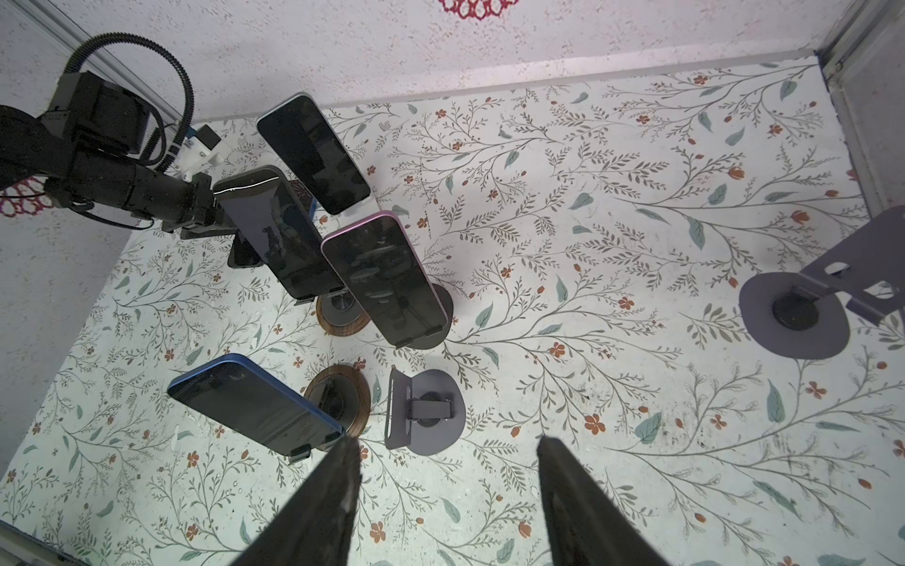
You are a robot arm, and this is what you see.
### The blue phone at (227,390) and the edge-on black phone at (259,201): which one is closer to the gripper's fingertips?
the blue phone

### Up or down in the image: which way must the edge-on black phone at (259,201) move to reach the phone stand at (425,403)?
down

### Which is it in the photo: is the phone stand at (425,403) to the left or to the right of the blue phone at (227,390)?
right

